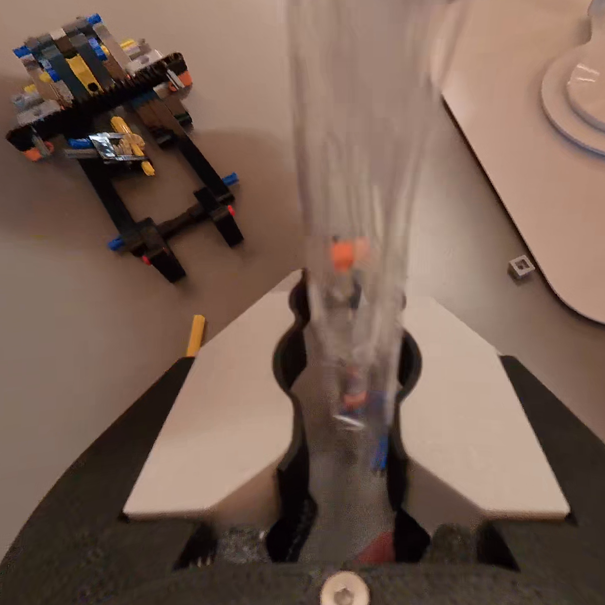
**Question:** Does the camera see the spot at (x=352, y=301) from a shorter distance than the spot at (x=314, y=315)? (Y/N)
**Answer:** Y.

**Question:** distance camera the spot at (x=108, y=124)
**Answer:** Approximately 10.3 in.

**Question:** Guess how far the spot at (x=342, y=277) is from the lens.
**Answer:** Approximately 2.6 in.

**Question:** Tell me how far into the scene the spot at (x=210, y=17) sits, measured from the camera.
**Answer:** Approximately 11.6 in.

